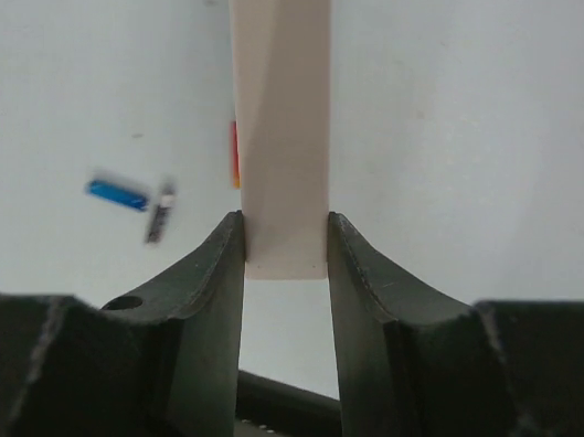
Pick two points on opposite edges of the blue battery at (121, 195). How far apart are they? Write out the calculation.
Physical span ≈ 4.4 cm
Edges: (89, 184), (147, 205)
Apparent span = √((147 − 89)² + (205 − 184)²) = 62 px
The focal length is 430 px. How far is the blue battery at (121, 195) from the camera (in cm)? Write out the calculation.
Distance from the camera = focal length × physical span ÷ apparent span = 430 × 4.4 ÷ 62 = 30.5 cm
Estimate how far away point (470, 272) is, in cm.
27.1
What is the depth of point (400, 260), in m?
0.278
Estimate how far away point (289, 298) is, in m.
0.297
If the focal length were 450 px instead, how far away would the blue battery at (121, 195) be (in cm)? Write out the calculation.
Distance from the camera = focal length × physical span ÷ apparent span = 450 × 4.4 ÷ 62 = 31.9 cm
